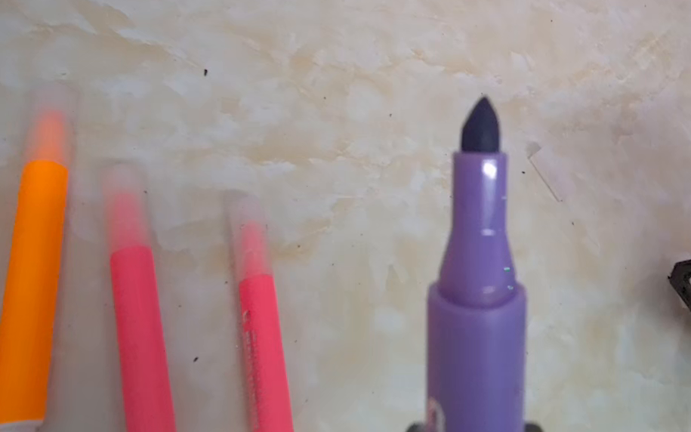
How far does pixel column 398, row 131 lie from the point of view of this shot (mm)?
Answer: ~311 mm
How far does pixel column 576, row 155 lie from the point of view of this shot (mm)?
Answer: ~346 mm
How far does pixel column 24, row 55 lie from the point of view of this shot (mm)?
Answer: ~272 mm
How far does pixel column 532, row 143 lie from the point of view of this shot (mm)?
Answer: ~337 mm
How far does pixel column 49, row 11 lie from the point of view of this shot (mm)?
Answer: ~283 mm
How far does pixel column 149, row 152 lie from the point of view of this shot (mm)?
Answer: ~268 mm
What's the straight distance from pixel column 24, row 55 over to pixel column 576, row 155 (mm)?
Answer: ~322 mm
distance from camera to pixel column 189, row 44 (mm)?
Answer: ~296 mm
